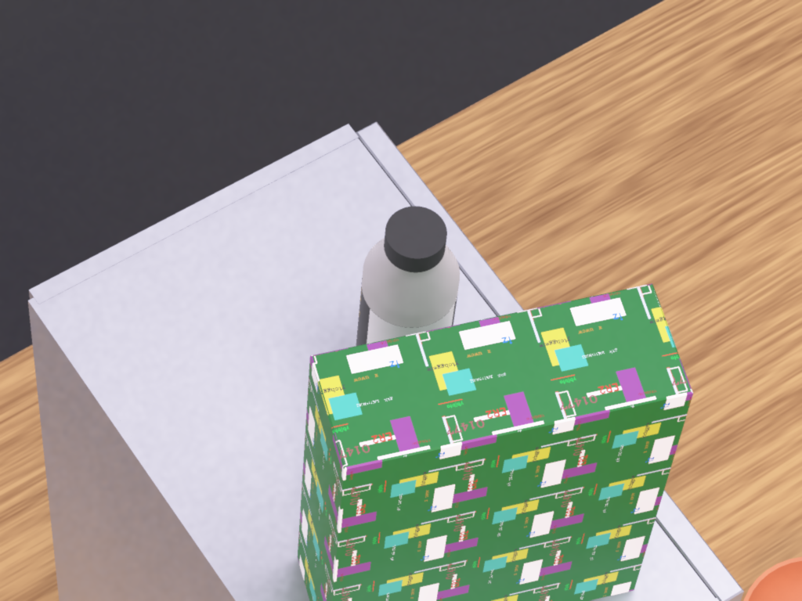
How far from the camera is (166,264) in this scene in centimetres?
152.4

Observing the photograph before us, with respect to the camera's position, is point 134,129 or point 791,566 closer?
point 791,566

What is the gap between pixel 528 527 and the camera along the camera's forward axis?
1341 millimetres

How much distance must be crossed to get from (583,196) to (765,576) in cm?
35.9

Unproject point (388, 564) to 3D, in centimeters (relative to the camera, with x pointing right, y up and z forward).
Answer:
(-0.6, -12.2, 133.5)

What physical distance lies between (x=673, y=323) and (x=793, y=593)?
0.239 meters

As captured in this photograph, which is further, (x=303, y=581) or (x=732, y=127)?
(x=732, y=127)

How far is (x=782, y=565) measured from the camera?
6.711 feet

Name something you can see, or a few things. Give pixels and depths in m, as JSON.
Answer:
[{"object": "box", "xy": [493, 455], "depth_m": 1.266}]

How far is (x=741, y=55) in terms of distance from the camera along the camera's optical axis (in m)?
2.316

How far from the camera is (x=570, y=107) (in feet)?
7.483

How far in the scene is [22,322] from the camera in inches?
118.88

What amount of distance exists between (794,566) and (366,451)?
2.857 ft

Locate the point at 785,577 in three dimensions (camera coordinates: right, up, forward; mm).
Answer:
(273, -197, 2057)

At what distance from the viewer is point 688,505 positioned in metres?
2.107

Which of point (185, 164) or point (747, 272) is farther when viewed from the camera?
point (185, 164)

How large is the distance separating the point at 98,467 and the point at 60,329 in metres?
0.091

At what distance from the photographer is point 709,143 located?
2.271m
